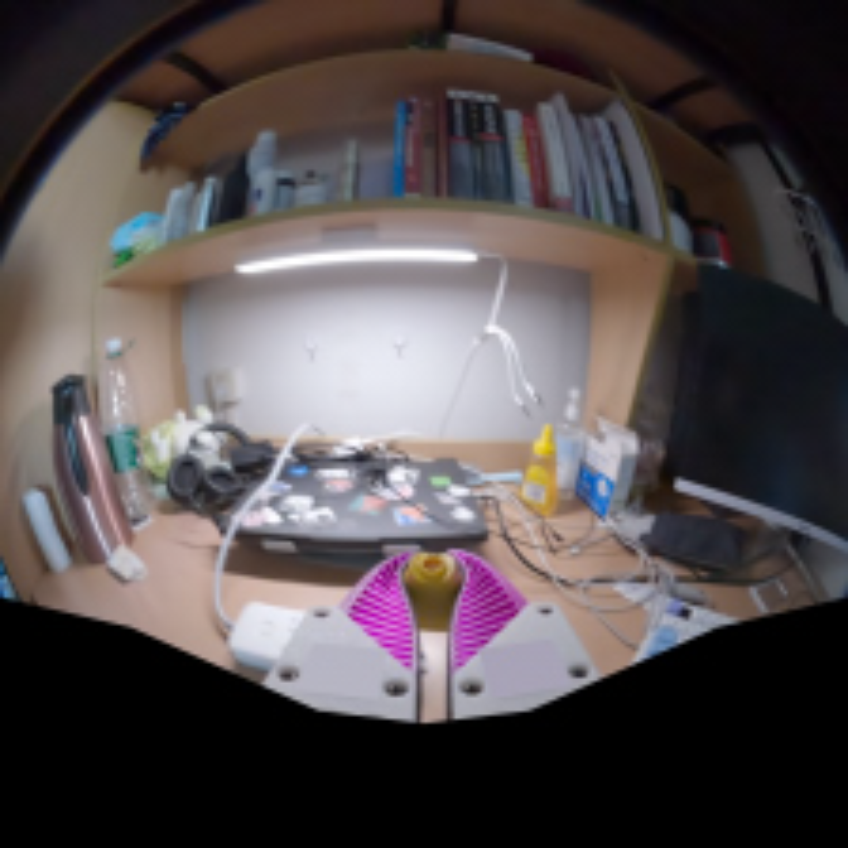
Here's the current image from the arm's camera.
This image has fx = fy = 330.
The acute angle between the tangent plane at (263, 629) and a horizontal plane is 1 degree.
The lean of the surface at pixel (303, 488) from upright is 88 degrees.
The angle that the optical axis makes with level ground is 16 degrees.
